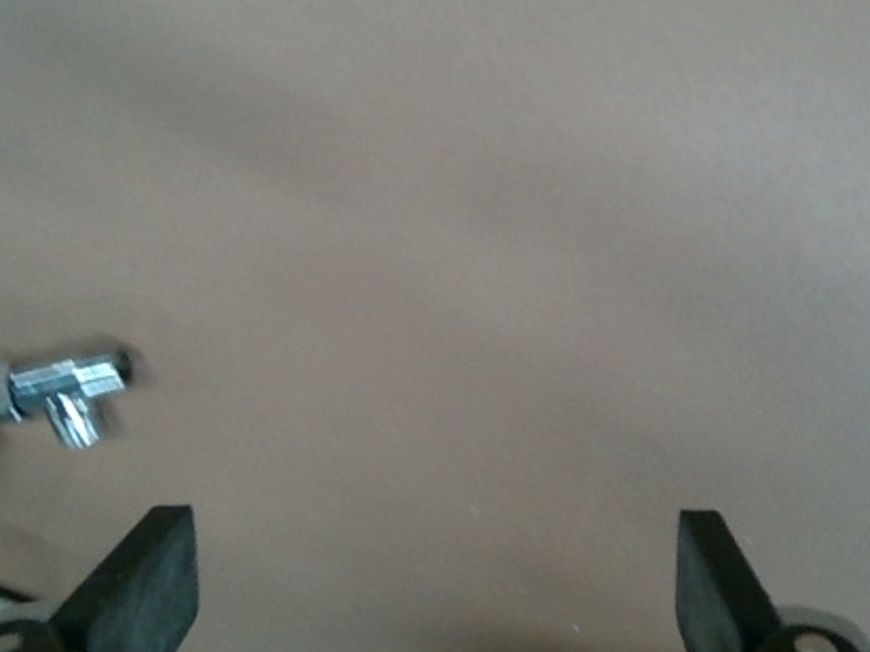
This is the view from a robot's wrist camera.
Q1. Should you shift left or right to be lined up with the small silver fitting at (62, 391)?
A1. left

Q2. How far forward until the jaws are level with the small silver fitting at (62, 391), in metres? Just the number.
A2. 0.180

